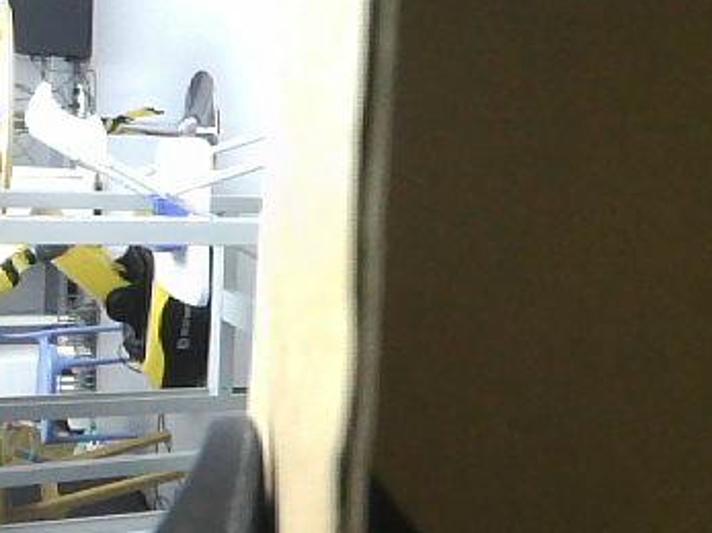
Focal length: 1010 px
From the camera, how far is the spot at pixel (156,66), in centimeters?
About 448.9 cm

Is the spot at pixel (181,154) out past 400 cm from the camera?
No

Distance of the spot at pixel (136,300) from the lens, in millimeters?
About 3808 mm

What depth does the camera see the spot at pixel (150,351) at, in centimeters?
About 349.2 cm

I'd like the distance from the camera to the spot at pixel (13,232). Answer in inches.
About 64.2 in

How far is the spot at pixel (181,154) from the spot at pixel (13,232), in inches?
About 44.4 in

